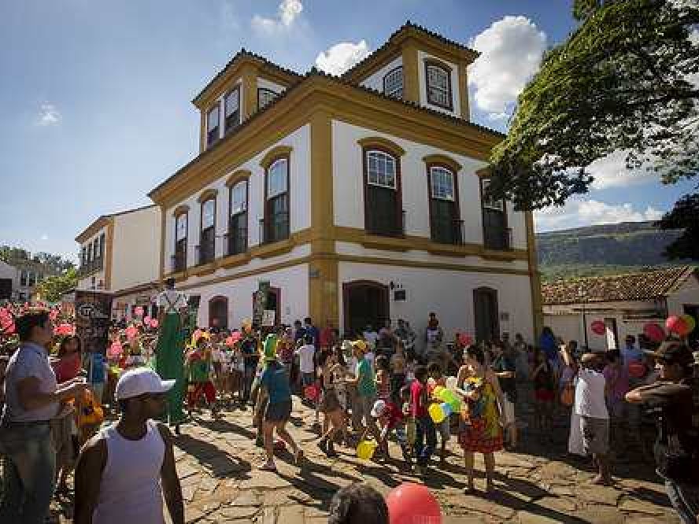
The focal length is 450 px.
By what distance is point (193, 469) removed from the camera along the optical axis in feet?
20.3

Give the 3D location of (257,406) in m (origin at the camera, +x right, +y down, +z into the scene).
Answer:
(-1.45, 2.27, 7.03)

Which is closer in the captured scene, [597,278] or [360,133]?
[360,133]

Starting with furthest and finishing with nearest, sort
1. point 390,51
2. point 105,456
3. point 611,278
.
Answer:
point 611,278, point 390,51, point 105,456

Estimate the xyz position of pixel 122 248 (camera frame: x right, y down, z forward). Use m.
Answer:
(-15.76, -0.96, 30.84)

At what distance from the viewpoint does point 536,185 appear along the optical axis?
11563 mm

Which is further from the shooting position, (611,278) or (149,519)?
(611,278)

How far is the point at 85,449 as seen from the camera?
235cm

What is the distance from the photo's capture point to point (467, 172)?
1701 centimetres

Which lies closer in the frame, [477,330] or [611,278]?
[477,330]

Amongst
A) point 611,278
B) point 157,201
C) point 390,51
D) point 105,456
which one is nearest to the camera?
point 105,456

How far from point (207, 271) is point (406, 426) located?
13435mm

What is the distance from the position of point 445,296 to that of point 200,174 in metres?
11.8

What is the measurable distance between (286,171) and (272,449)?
33.0ft

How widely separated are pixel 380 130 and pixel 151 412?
13.4 meters

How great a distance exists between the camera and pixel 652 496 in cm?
566

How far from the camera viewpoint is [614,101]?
9.99 meters

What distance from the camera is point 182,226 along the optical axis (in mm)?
21046

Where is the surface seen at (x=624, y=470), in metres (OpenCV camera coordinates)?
(4.12, 3.12, 6.79)

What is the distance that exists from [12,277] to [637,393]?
2251 inches

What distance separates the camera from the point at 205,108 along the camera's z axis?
22183 millimetres

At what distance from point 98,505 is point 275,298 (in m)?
12.0

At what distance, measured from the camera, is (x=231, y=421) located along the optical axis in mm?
9056
